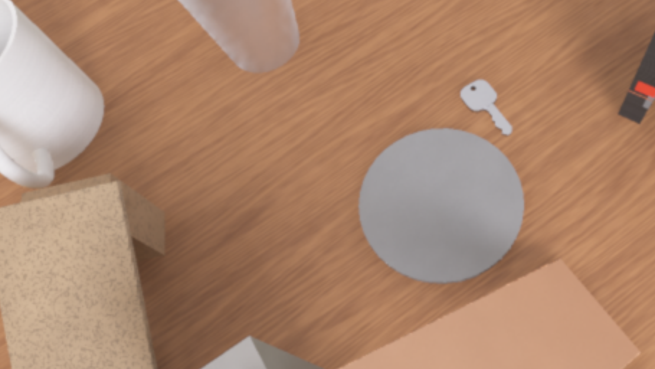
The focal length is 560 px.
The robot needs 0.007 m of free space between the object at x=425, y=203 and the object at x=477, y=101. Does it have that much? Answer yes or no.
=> Yes.
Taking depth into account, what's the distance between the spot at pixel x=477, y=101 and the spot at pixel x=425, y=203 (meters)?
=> 0.080
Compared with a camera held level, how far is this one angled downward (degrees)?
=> 63
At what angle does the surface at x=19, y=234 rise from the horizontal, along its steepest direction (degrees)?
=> 25
